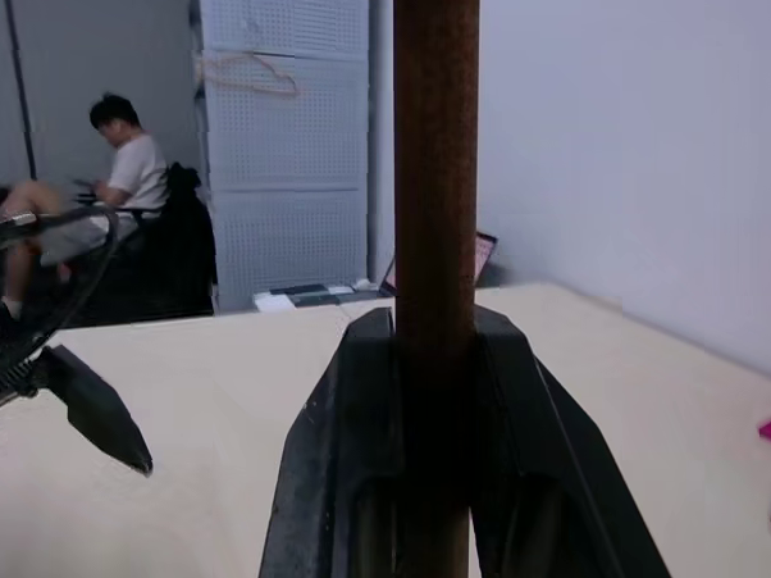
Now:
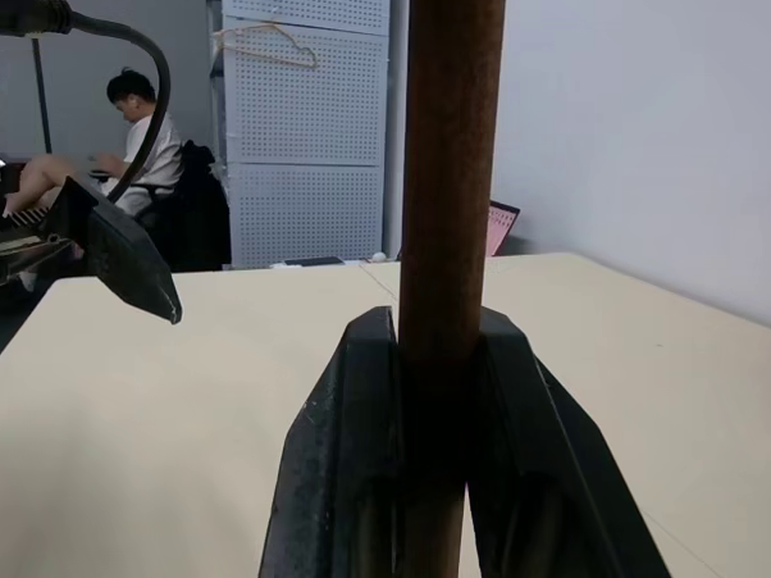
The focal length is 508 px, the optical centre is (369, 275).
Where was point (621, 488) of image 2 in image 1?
on the gripper
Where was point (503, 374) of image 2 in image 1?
on the gripper
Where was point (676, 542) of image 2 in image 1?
out of view
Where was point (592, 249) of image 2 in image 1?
[567, 280]
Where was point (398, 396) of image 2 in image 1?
on the gripper
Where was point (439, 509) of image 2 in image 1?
on the gripper
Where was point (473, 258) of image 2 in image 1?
on the gripper
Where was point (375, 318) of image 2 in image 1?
on the gripper
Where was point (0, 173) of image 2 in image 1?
moved
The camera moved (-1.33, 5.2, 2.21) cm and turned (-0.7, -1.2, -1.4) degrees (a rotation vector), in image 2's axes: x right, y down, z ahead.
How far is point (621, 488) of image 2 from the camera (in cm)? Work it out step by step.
Same point in image 1: it moves with the camera, so can't triangulate
Depth by eye ≈ 5.9 cm
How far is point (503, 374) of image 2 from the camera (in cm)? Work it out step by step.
Same point in image 1: it moves with the camera, so can't triangulate
Depth by eye ≈ 6.8 cm
